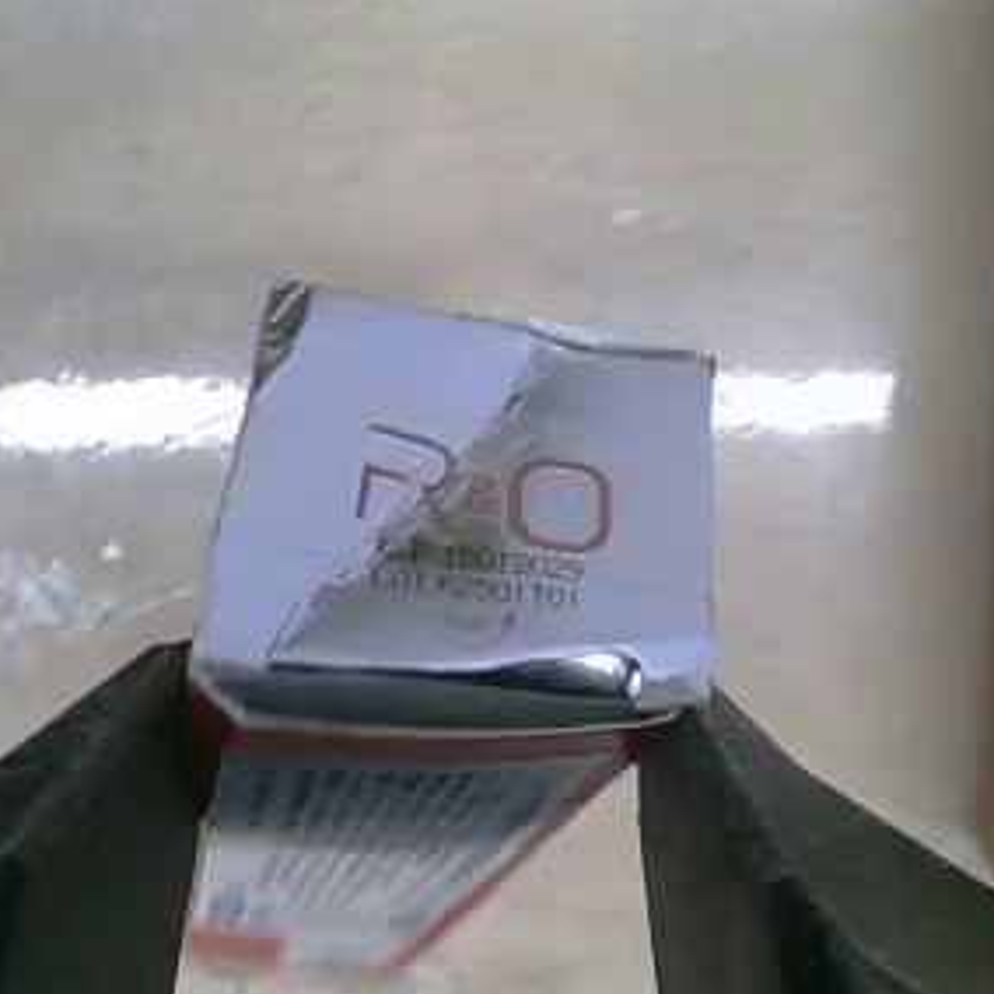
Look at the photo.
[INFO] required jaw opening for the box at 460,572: 4.4 centimeters.
